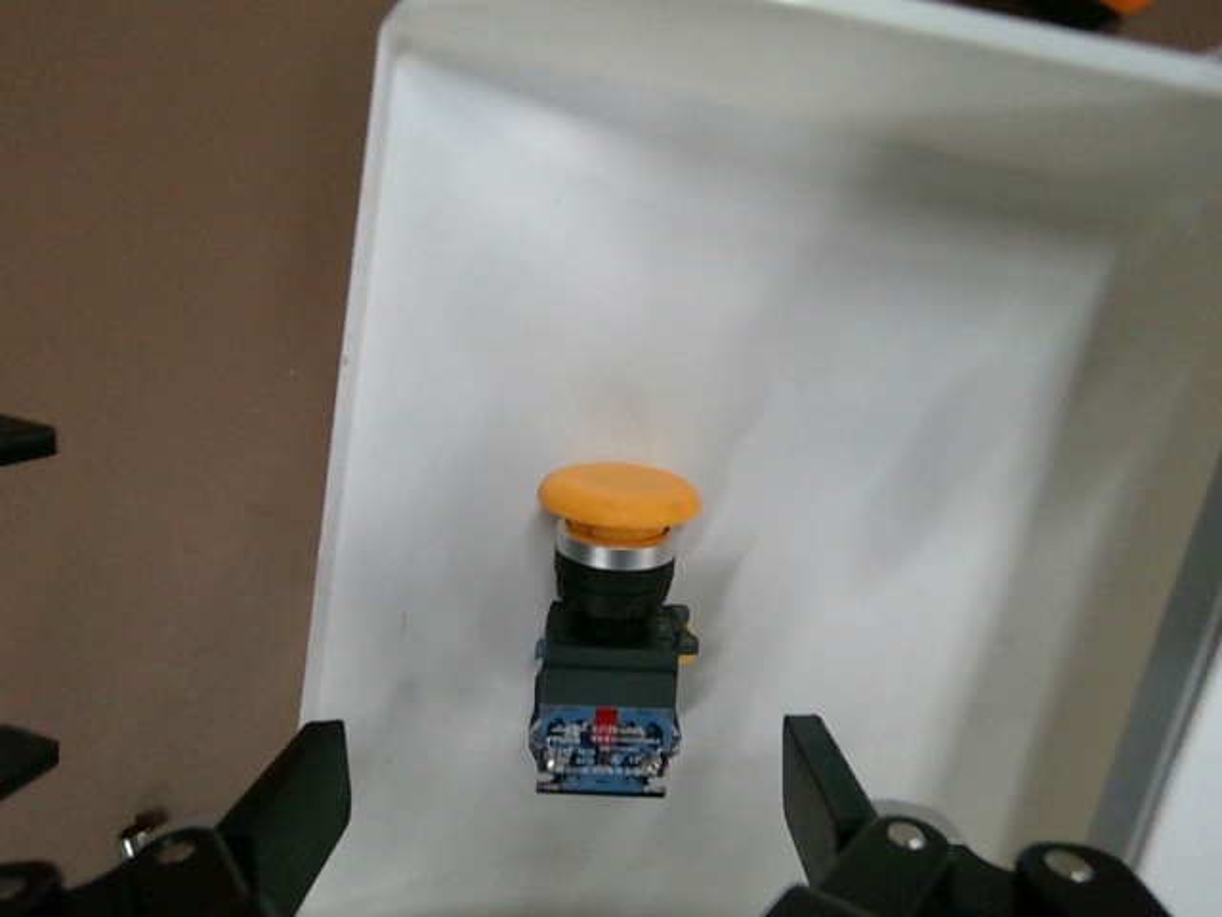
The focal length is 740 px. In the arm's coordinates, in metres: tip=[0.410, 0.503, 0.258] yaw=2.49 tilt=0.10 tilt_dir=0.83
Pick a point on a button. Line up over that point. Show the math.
Button: pixel (615, 574)
Spot straight below the gripper: (571, 681)
Error right in the picture ~ 0.011 m
Error up in the picture ~ 0.027 m
Picture right, in the arm's axes = (cos(yaw), sin(yaw)) = (cos(2.49), sin(2.49)) = (-0.795, 0.606)
Picture up, in the arm's axes = (-sin(yaw), cos(yaw)) = (-0.606, -0.795)
Move = error right * picture right + error up * picture up = 0.011 * (-0.795, 0.606) + 0.027 * (-0.606, -0.795) = (-0.025, -0.015) m
New position = tip + move = (0.410, 0.503) + (-0.025, -0.015) = (0.385, 0.488) m
Distance to move = sqrt((-0.025)**2 + (-0.015)**2) = 0.029 m
Already lined up (within 0.02 m)? 0.029 >= 0.02, so no
